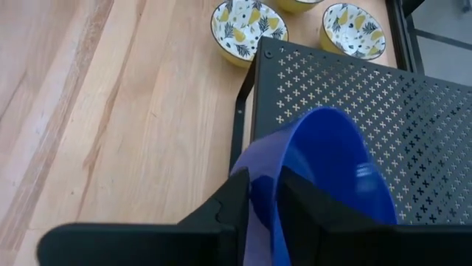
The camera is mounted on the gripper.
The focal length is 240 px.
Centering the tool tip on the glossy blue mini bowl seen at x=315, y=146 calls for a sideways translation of 4 cm to the right.
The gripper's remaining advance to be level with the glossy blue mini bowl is 5 cm.
